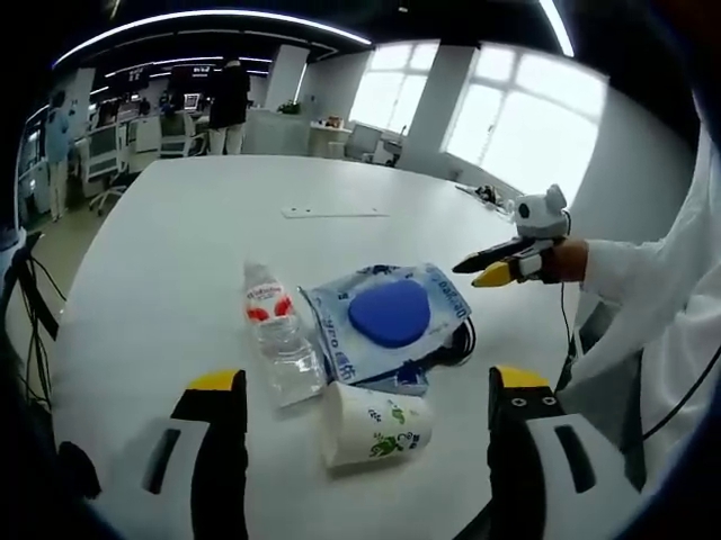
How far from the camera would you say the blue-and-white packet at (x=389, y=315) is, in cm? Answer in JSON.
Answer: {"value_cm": 26.2}
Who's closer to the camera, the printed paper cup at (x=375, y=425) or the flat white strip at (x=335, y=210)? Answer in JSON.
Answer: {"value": "printed paper cup"}
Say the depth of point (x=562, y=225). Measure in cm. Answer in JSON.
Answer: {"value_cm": 24.6}
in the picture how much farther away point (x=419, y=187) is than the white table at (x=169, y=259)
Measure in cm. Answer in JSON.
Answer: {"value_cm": 79.0}
